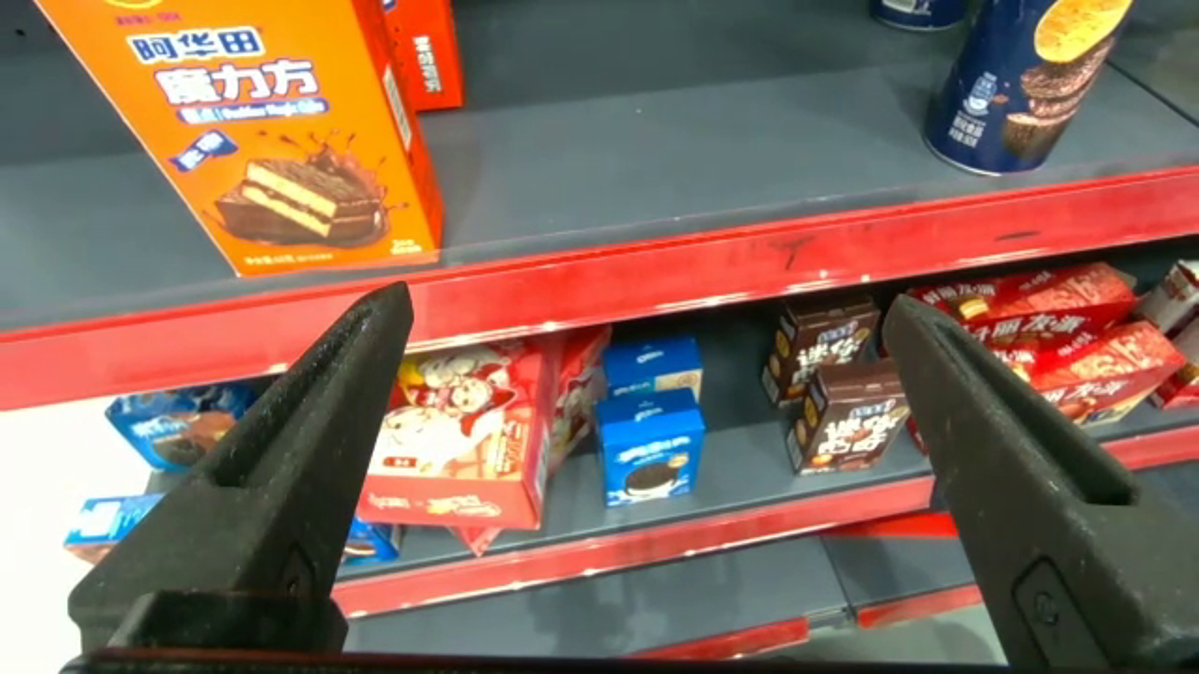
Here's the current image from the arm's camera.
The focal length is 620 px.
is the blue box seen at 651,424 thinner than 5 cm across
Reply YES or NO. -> NO
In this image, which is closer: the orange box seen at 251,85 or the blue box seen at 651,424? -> orange box
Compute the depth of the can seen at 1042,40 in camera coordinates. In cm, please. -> 28
